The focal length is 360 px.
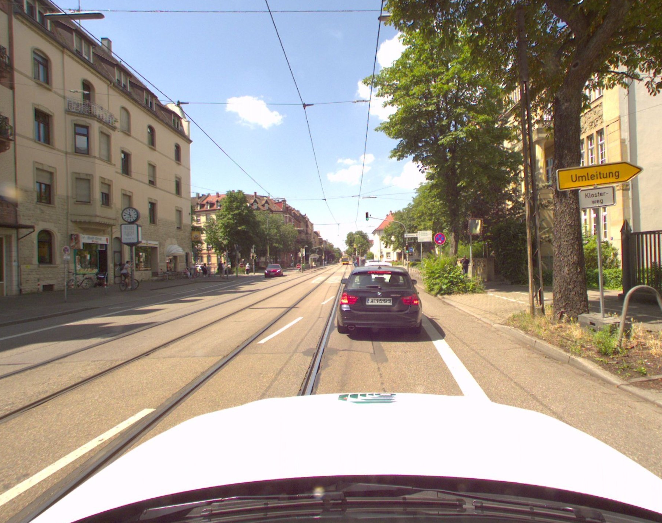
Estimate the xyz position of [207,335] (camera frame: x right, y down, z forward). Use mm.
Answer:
(-2590, 1551, 7905)

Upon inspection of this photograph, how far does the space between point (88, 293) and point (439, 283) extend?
1996 centimetres

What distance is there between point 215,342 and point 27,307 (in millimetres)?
13260

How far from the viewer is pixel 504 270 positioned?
17.7m

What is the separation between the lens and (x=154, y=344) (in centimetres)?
726

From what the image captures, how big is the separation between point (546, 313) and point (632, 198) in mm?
15408

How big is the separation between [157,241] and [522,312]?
109ft

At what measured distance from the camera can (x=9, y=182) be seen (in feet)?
66.3

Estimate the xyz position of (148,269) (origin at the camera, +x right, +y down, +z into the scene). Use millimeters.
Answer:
(-15763, 650, 32883)

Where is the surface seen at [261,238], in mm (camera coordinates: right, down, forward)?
(-12086, -4085, 65598)

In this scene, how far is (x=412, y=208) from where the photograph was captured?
55.0 meters

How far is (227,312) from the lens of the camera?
11786 millimetres

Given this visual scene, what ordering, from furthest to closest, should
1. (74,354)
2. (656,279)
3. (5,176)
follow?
(5,176) → (656,279) → (74,354)

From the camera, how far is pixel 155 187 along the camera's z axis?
34316 mm

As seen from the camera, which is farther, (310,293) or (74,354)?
(310,293)

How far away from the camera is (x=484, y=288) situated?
15.8 metres

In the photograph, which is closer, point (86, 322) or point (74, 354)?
point (74, 354)

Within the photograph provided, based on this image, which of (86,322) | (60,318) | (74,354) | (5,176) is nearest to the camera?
(74,354)

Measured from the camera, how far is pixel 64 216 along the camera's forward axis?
78.0 feet

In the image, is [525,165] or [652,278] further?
[652,278]

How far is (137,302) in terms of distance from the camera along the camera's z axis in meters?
18.1

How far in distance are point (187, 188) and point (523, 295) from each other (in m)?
37.6

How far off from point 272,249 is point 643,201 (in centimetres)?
6646
